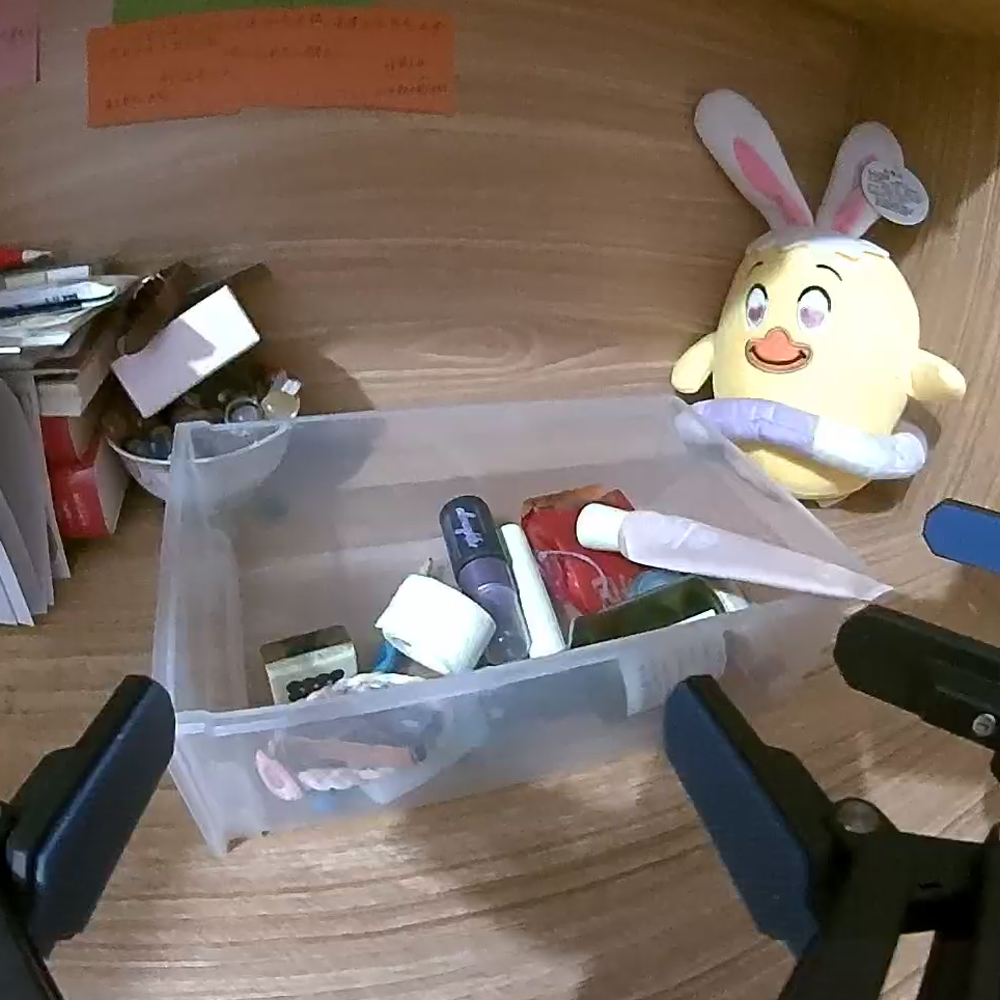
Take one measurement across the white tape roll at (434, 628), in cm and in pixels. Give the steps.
Physical size: about 3.1 cm
Opposite edges: (415, 662), (460, 592)
Size in pixels = sqrt((460 - 415)^2 + (662 - 592)^2) = 83 px
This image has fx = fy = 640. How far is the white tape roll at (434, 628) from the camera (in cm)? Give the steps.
Distance from the camera = focal length * physical size / size in pixels = 640 * 3.1 / 83 = 23.9 cm
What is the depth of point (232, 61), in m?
0.278
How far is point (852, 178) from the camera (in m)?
0.322
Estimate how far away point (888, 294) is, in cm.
29.5
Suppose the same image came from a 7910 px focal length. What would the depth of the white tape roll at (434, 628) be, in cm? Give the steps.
Distance from the camera = focal length * physical size / size in pixels = 7910 * 3.1 / 83 = 295.4 cm
